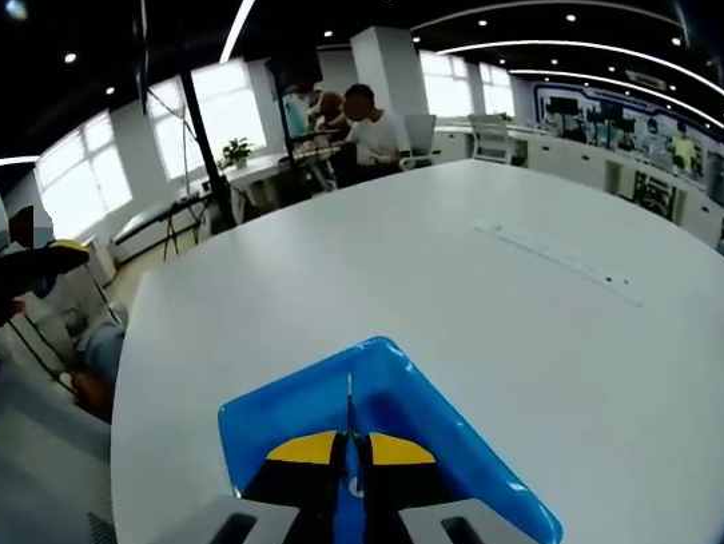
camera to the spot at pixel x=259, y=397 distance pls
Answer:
The spot at pixel x=259, y=397 sits about 15.3 cm away.
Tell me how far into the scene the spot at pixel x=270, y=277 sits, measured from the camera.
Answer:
Somewhere near 39.2 cm.
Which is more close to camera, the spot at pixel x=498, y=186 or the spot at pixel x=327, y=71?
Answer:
Going with the spot at pixel x=498, y=186.
